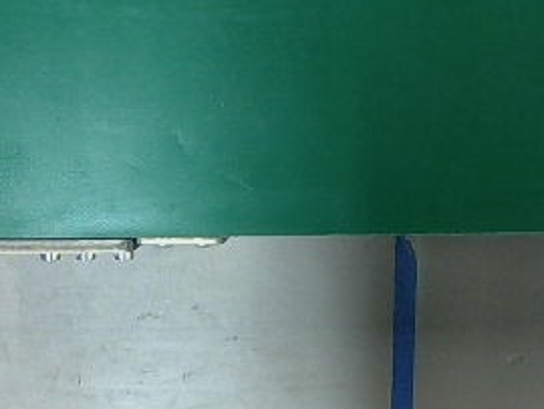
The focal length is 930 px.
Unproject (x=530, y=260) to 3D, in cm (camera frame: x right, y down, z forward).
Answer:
(11.8, 2.6, 42.0)

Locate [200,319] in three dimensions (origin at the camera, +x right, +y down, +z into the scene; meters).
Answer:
(-0.033, 0.053, 0.433)

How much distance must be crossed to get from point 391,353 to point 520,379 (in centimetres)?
6.1

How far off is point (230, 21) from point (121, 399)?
0.628ft

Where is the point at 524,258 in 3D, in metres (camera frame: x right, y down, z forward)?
(0.115, 0.025, 0.420)

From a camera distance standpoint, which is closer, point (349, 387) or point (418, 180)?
point (418, 180)

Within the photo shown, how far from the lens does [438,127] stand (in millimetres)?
348

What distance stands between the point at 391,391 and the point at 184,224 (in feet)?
0.46

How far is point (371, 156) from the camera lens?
0.35 m

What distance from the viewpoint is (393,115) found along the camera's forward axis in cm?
34.9

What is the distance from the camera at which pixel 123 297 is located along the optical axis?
1.423 ft

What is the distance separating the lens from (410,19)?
1.133 ft

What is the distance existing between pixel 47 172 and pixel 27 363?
12.3 centimetres

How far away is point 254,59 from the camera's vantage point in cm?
35.0

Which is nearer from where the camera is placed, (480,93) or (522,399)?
(480,93)

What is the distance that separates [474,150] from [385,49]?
0.05m

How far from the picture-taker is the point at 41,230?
14.18 inches

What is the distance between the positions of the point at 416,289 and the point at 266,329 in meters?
0.07

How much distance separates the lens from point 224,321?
0.43 m

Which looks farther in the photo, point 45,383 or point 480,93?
point 45,383

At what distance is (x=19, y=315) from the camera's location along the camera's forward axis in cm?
43.8
